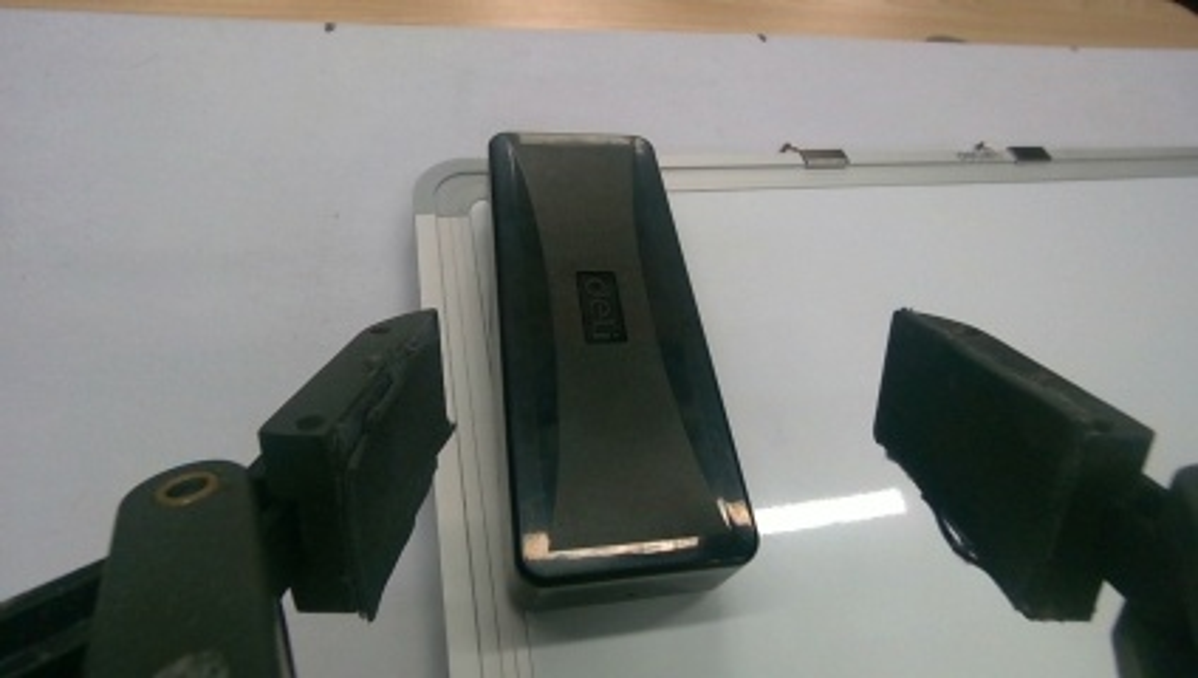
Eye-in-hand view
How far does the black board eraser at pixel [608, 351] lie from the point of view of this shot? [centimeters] 14.2 centimeters.
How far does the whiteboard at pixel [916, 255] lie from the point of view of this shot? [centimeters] 22.0 centimeters.
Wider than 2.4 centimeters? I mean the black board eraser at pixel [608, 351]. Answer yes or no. Yes.
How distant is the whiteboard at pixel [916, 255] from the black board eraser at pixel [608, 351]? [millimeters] 141 millimeters.
